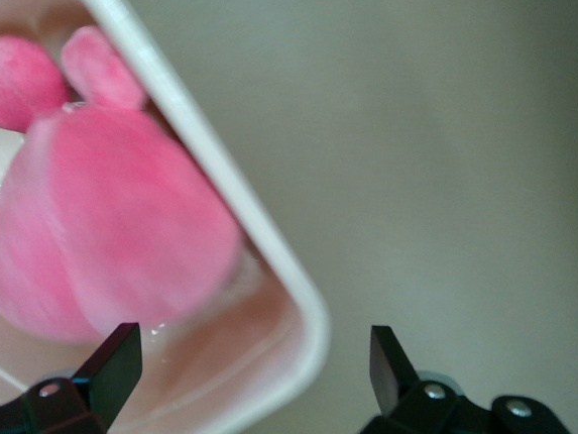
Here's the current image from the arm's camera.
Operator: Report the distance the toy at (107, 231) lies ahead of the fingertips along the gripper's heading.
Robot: Around 0.07 m
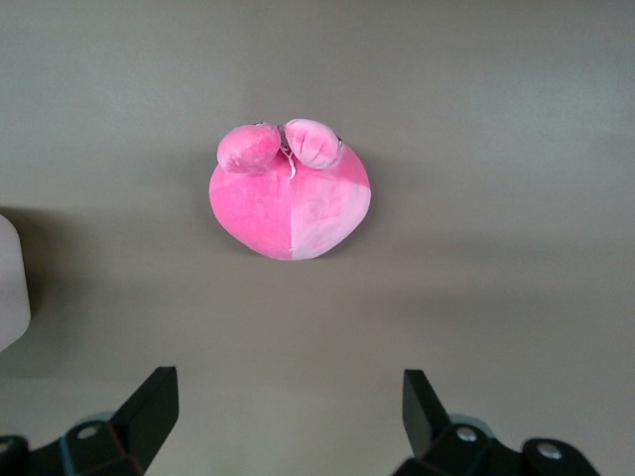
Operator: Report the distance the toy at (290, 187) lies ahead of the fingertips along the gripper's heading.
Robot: Around 0.21 m
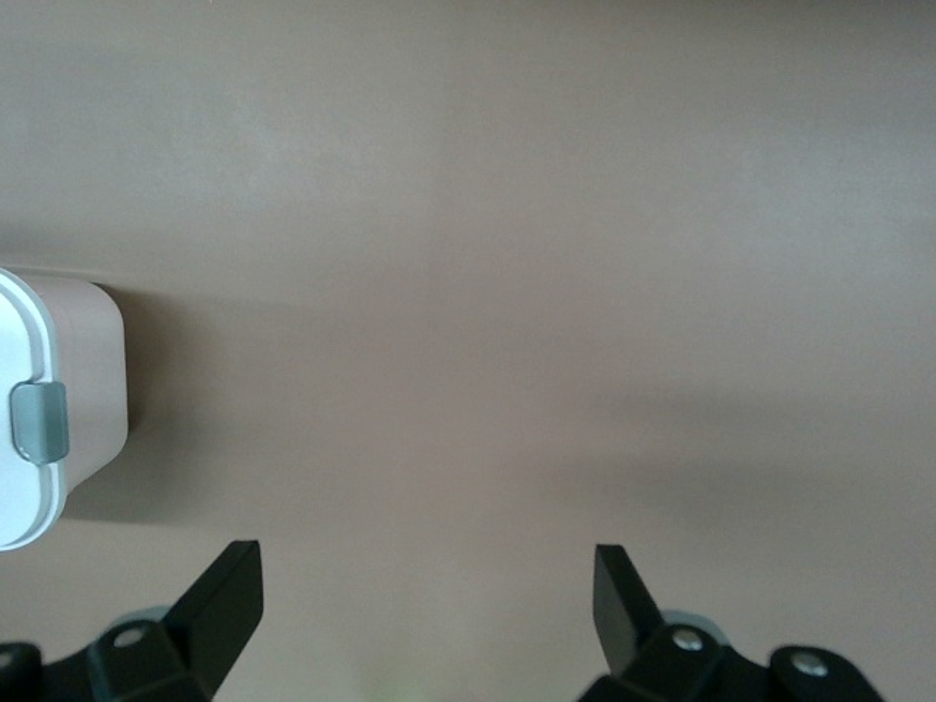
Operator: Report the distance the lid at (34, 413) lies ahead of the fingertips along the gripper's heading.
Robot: Around 0.27 m
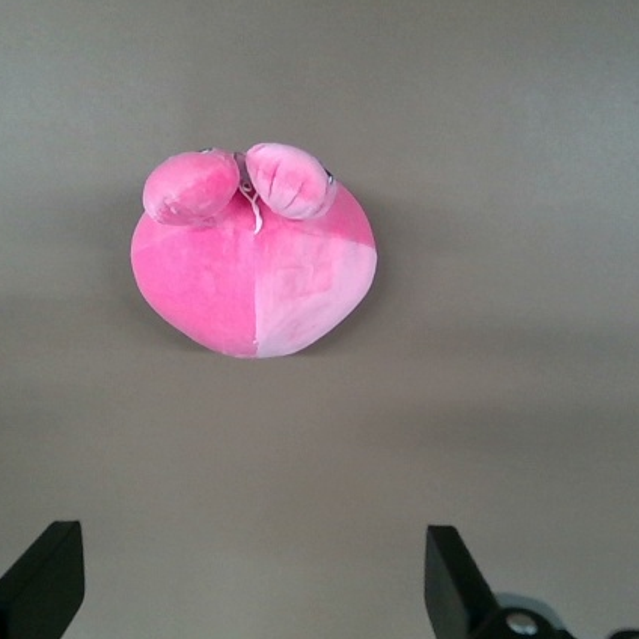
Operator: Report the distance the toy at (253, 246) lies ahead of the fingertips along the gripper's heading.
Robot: Around 0.21 m
